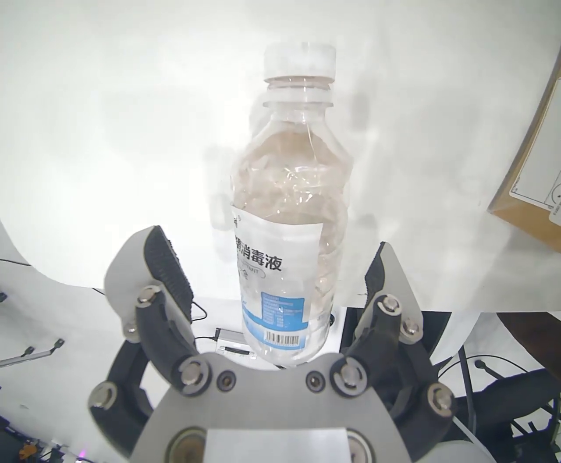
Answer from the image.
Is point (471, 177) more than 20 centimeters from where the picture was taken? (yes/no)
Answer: No.
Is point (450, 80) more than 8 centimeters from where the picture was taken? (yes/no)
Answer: Yes.
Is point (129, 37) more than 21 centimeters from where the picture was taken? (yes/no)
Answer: No.
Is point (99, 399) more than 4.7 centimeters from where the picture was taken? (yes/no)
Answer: Yes.
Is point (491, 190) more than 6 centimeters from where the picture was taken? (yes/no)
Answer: Yes.
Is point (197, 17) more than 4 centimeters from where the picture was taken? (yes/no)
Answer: Yes.
